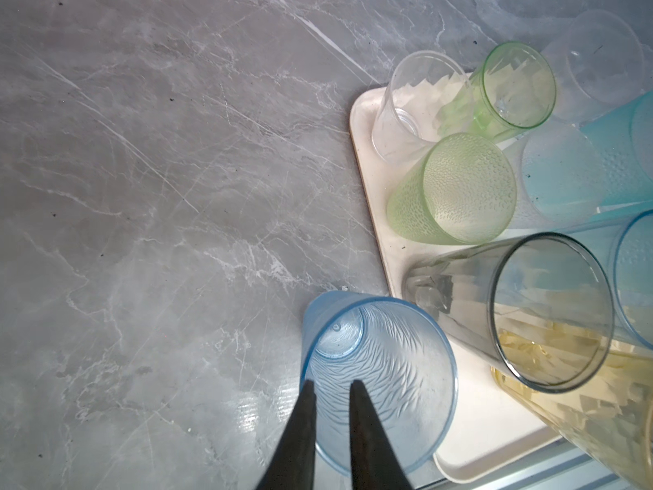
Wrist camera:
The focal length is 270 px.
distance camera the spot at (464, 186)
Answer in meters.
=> 0.19 meters.
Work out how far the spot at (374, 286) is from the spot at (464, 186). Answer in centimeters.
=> 13 centimeters.
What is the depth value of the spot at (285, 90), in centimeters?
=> 28 centimeters.
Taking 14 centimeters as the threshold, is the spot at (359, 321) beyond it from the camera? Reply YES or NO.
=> YES.
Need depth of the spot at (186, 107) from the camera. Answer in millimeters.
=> 270 millimeters.
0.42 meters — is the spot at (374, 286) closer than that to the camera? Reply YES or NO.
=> YES.
